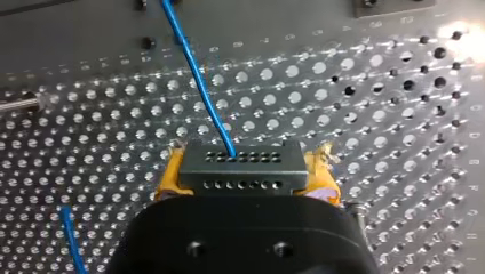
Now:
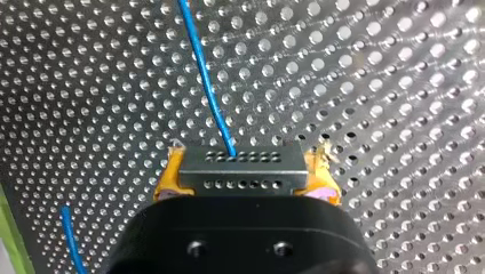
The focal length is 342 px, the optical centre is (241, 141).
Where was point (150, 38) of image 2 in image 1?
out of view
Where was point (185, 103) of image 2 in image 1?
[20, 250]
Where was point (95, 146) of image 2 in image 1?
out of view
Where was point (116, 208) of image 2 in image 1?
out of view
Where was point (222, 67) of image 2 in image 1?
[43, 228]
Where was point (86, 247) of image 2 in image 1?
out of view
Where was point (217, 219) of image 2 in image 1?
on the gripper
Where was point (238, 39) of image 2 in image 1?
[52, 210]
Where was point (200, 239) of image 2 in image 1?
on the gripper
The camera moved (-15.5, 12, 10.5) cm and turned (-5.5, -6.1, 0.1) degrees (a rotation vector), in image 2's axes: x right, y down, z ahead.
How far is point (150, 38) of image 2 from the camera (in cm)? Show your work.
Match in image 1: out of view, so can't triangulate
Depth: about 30.3 cm
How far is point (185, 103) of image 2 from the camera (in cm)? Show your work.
Match in image 1: (20, 250)
Lens distortion: small
With the camera's turn undone = (20, 250) rotated by (5.5, 6.1, -0.1) degrees = (73, 210)
Disparity in x = 73 - 185 = -112 px
Pixels from centre = 73 - 241 = -168 px
Depth = (focal length * move right - pixels from centre * move ahead) / disparity = (342 * (-15.5) - (-168) * 10.5) / (-112) = (-5301 - (-1764)) / (-112) = -3537 / (-112) = 31.6 cm
